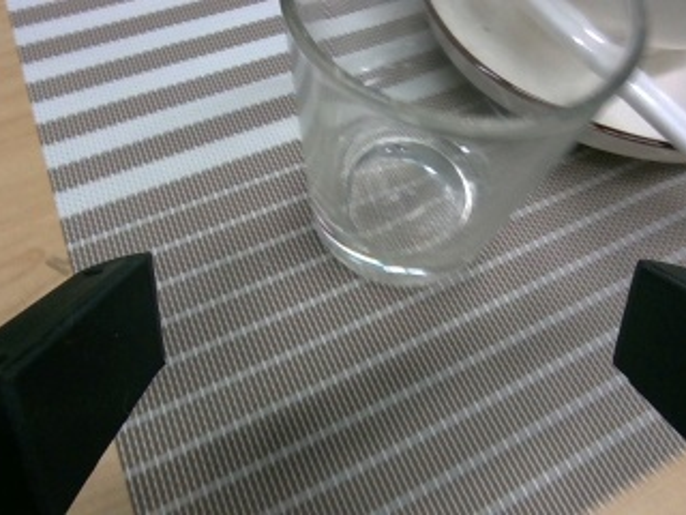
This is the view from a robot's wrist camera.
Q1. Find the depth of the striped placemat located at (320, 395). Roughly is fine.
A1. I'd estimate 0.14 m.

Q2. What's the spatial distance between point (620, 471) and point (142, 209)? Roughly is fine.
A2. Approximately 0.17 m.

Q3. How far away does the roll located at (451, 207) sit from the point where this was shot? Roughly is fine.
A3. No roll in view, so I can't say.

